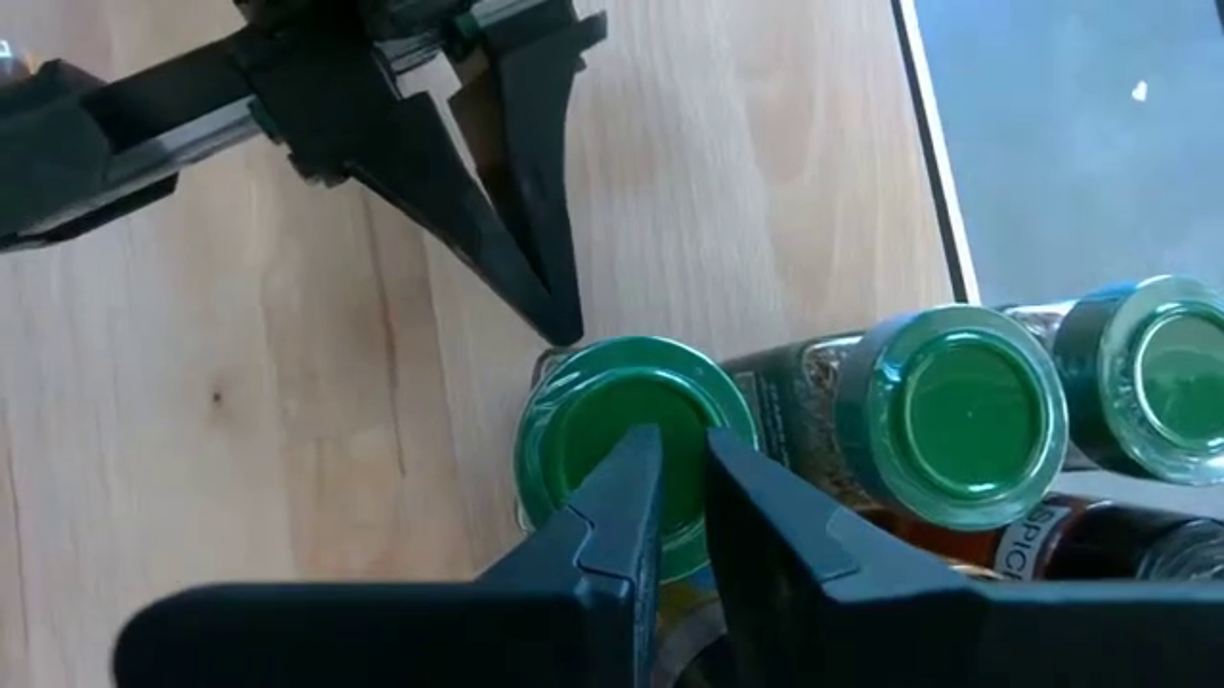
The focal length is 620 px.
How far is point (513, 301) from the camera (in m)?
0.154
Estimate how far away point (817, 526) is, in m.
0.068
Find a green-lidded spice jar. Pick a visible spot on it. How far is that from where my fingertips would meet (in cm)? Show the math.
Where the fingertips would meet: at (683, 450), depth ~ 10.9 cm
Green-lidded spice jar: at (911, 411), depth ~ 11.7 cm
Forward = object depth - fingertip depth = 11.7 - 10.9 = 0.8 cm
Right of the fingertips ~ 4.4 cm
Down from the fingertips ~ -0.6 cm
Distance = sqrt(forward**2 + right**2 + down**2) = sqrt(0.8**2 + 4.4**2 + (-0.6)**2) = 4.5 cm
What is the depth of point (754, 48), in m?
0.238
